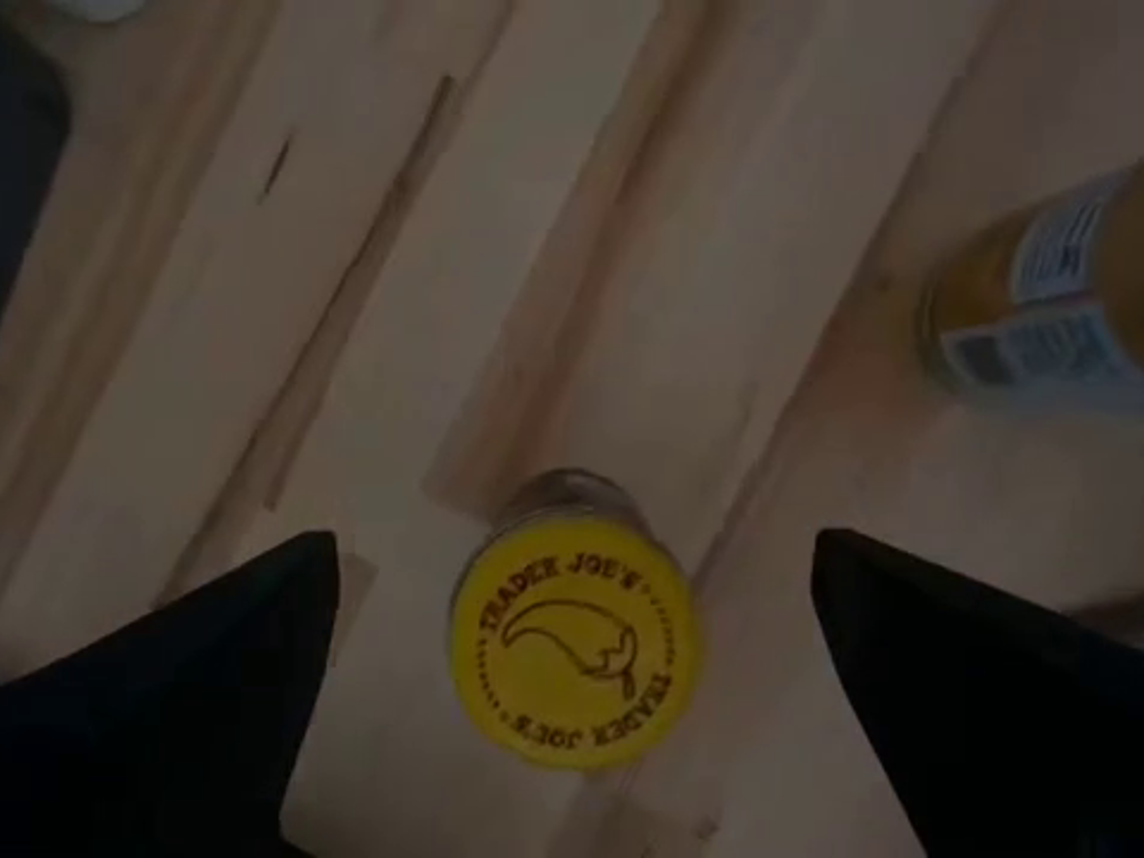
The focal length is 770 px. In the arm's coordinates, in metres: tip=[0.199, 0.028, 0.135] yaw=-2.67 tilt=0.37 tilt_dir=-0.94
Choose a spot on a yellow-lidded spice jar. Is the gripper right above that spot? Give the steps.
Yellow-lidded spice jar: at (1097, 306)
Going straight down, the gripper lands at: (578, 541)
Offset right in the picture ~ 0.108 m
Offset up in the picture ~ 0.046 m
Picture right, in the arm's axes = (cos(yaw), sin(yaw)) = (cos(-2.67), sin(-2.67)) = (-0.891, -0.454)
Picture up, in the arm's axes = (-sin(yaw), cos(yaw)) = (0.454, -0.891)
Move = offset right * picture right + offset up * picture up = 0.108 * (-0.891, -0.454) + 0.046 * (0.454, -0.891) = (-0.075, -0.090) m
New position = tip + move = (0.199, 0.028) + (-0.075, -0.090) = (0.124, -0.062) m
Distance to move = sqrt((-0.075)**2 + (-0.090)**2) = 0.117 m
Lined up (within 0.02 m)? 0.117 >= 0.02, so no
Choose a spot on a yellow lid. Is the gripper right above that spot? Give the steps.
Yellow lid: at (573, 635)
Going straight down, the gripper lands at: (578, 541)
Offset right in the picture ~ -0.001 m
Offset up in the picture ~ -0.018 m
Picture right, in the arm's axes = (cos(yaw), sin(yaw)) = (cos(-2.67), sin(-2.67)) = (-0.891, -0.454)
Picture up, in the arm's axes = (-sin(yaw), cos(yaw)) = (0.454, -0.891)
Move = offset right * picture right + offset up * picture up = -0.001 * (-0.891, -0.454) + (-0.018) * (0.454, -0.891) = (-0.007, 0.016) m
New position = tip + move = (0.199, 0.028) + (-0.007, 0.016) = (0.192, 0.044) m
Distance to move = sqrt((-0.007)**2 + 0.016**2) = 0.017 m
Lined up (within 0.02 m)? 0.017 < 0.02, so yes
